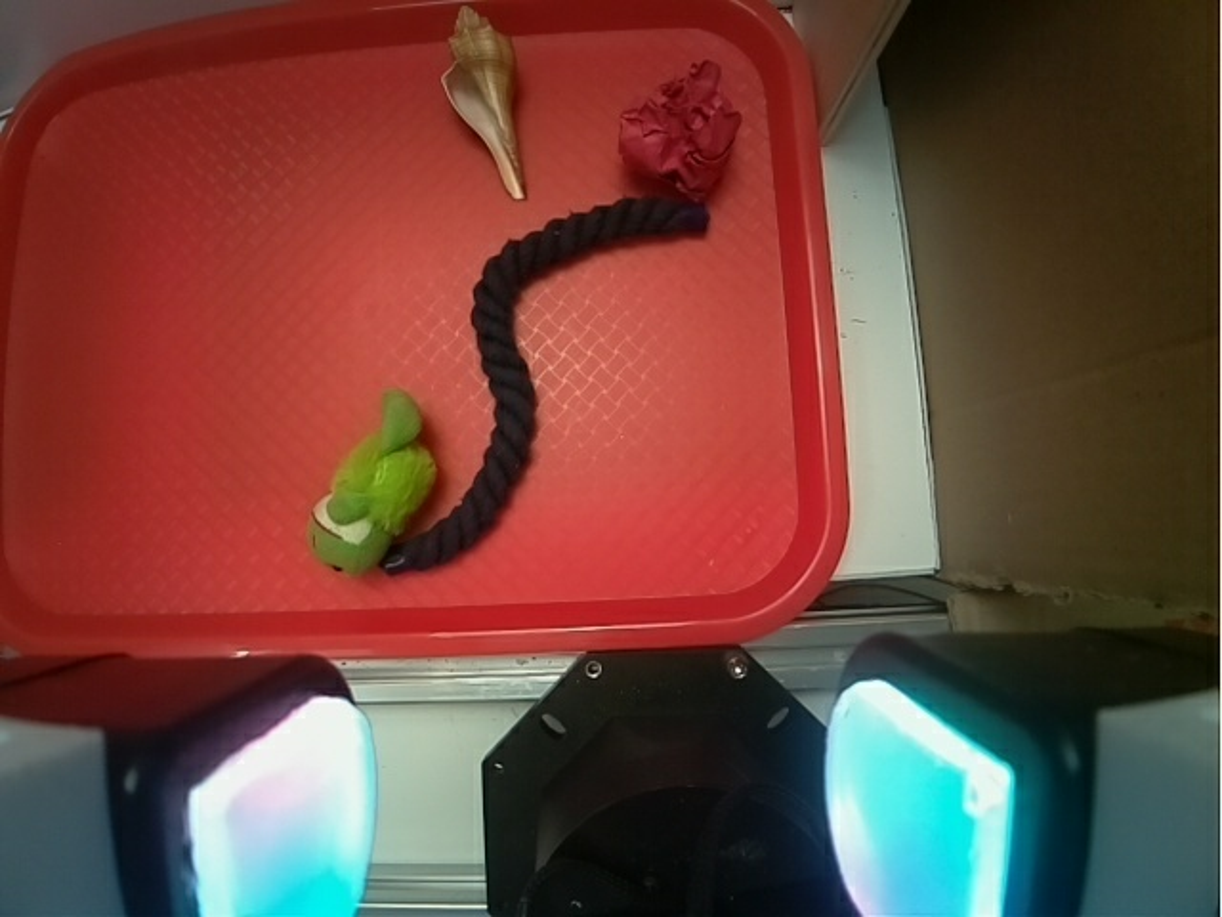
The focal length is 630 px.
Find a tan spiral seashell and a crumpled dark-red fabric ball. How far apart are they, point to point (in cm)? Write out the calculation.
Tan spiral seashell: pixel (485, 86), depth ~ 28.5 cm
Crumpled dark-red fabric ball: pixel (682, 130), depth ~ 27.1 cm
Difference across the image ~ 9.3 cm
Depth difference = 28.5 - 27.1 = 1.4 cm
Distance = sqrt(difference across the image**2 + depth difference**2) = sqrt(9.3**2 + 1.4**2) = 9.4 cm
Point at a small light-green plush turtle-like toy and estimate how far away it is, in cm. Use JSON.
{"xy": [373, 490], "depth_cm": 25.5}
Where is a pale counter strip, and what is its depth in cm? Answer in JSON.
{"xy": [883, 383], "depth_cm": 29.2}
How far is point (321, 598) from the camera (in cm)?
28.7
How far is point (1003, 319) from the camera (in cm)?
23.5
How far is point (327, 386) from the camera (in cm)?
29.3
